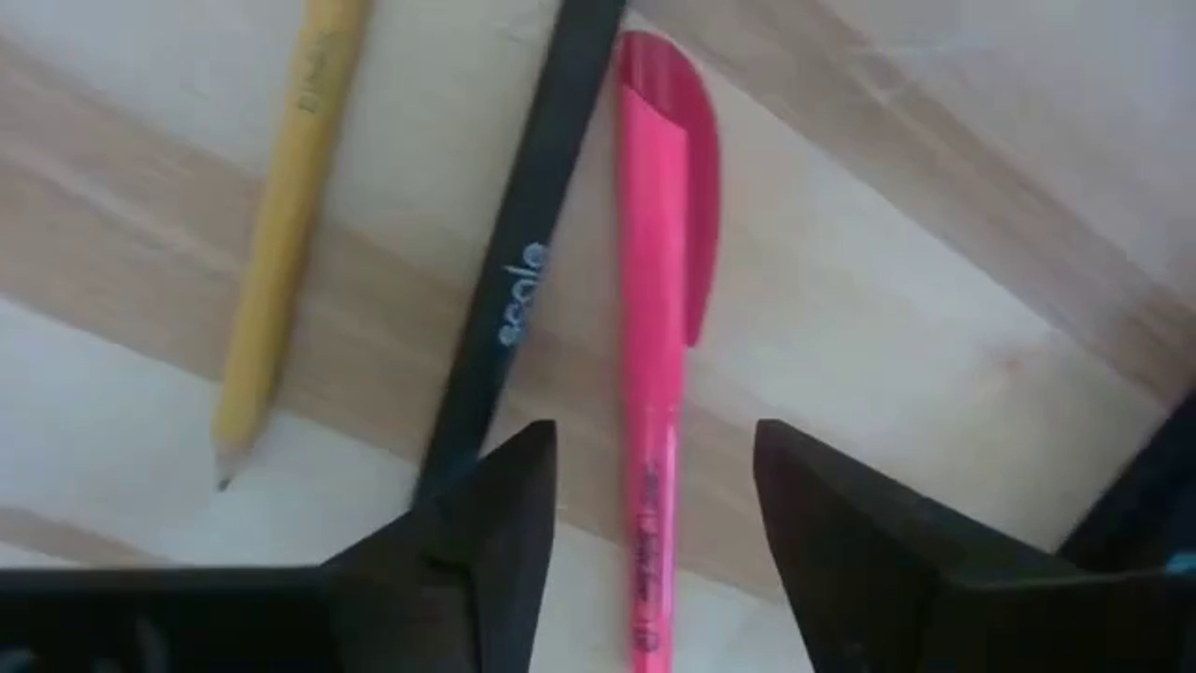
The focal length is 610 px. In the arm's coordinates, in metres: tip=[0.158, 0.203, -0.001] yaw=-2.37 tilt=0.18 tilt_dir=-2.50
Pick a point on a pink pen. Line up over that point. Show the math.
Pink pen: at (658, 318)
Going straight down, the gripper lands at: (648, 424)
Error right in the picture ~ 0.001 m
Error up in the picture ~ 0.021 m
Picture right, in the arm's axes = (cos(yaw), sin(yaw)) = (cos(-2.37), sin(-2.37)) = (-0.717, -0.697)
Picture up, in the arm's axes = (-sin(yaw), cos(yaw)) = (0.697, -0.717)
Move = error right * picture right + error up * picture up = 0.001 * (-0.717, -0.697) + 0.021 * (0.697, -0.717) = (0.014, -0.016) m
Target = tip + move = (0.158, 0.203) + (0.014, -0.016) = (0.172, 0.187) m
Length of the move = sqrt(0.014**2 + (-0.016)**2) = 0.021 m
Lined up before moving (within 0.02 m)? 0.021 >= 0.02, so no
